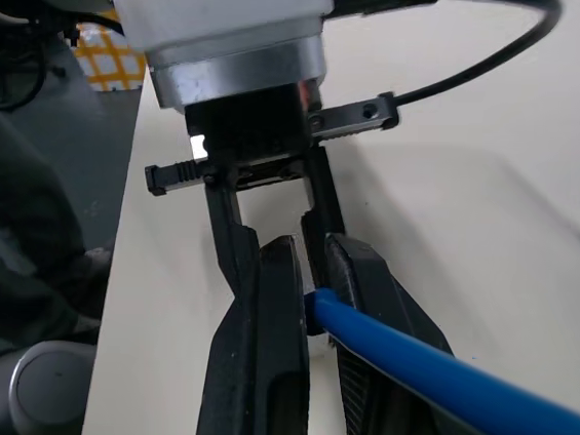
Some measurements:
The depth at the surface at (224,3) is 3 in.
Of the surface at (205,96) and the surface at (219,152), the camera is closer to the surface at (205,96).
Measured from the camera, the surface at (334,116) is 6 in away.
The segment joining the surface at (27,418) and the surface at (334,116) has a length of 12 in.
Of the surface at (359,349) and the surface at (170,181), the one nearer the lens is the surface at (359,349).
The z-distance from the camera to the surface at (27,418) is 11 in.
